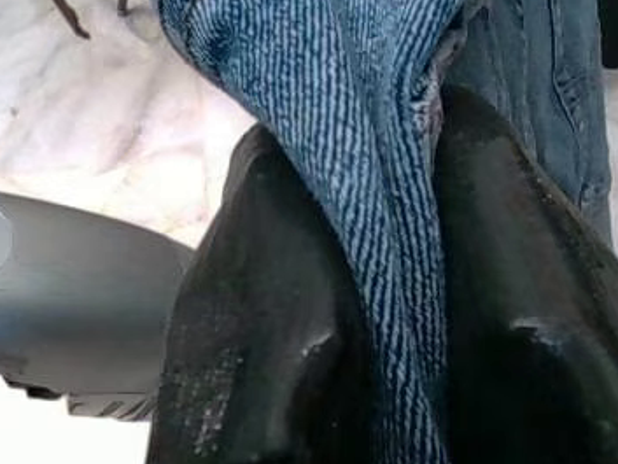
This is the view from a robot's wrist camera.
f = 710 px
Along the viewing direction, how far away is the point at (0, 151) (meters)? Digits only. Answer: 1.331
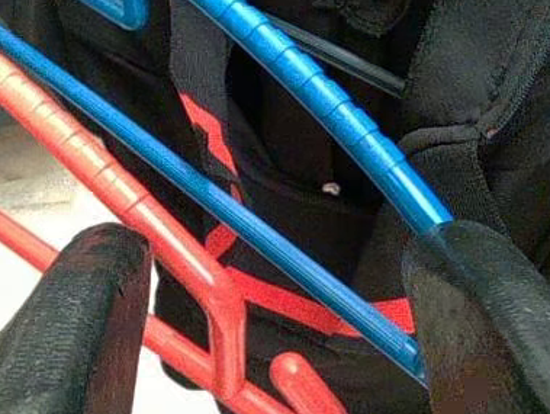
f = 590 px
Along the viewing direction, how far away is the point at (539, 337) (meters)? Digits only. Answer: 0.066
